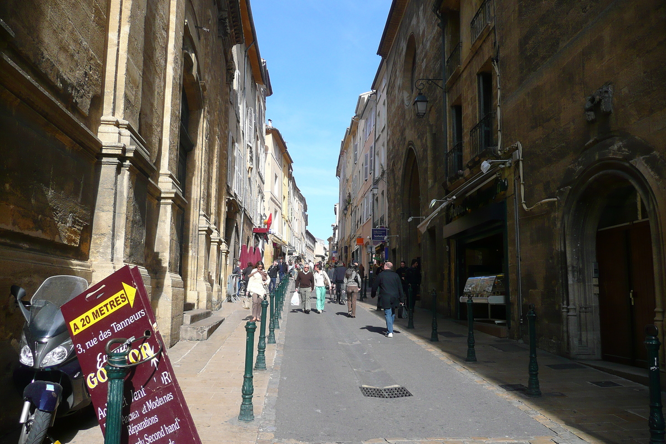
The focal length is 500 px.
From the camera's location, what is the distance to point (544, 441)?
476 cm

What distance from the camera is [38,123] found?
473 cm

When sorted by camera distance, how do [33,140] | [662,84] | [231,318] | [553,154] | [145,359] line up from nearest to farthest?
1. [145,359]
2. [33,140]
3. [662,84]
4. [553,154]
5. [231,318]

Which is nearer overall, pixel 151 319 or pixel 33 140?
pixel 151 319

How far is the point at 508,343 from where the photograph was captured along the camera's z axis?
10.5m

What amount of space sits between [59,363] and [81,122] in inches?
127

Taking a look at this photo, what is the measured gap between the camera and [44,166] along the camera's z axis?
4879mm

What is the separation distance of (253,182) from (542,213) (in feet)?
74.2

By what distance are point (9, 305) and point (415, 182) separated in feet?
65.1

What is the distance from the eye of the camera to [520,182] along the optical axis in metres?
10.4

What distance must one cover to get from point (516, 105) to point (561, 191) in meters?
2.64

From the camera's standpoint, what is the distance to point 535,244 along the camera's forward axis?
9.80m

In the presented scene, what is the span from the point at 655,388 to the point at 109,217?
6138 mm

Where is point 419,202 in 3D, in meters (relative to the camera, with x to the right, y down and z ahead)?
(3.72, -0.82, 21.55)

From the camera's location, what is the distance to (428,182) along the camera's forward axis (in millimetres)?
18281

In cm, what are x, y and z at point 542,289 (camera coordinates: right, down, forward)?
(397, 129, 953)

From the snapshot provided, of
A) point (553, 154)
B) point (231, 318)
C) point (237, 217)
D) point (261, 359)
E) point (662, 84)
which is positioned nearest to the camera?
point (662, 84)

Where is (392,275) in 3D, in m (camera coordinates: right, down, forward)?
(1.42, 1.26, 11.96)

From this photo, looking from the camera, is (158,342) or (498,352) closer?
(158,342)

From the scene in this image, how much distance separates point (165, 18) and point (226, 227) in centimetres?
1350

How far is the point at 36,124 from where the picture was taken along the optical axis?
4.71 meters

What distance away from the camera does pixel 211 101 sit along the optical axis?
14.9m

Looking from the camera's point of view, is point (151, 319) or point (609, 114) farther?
point (609, 114)
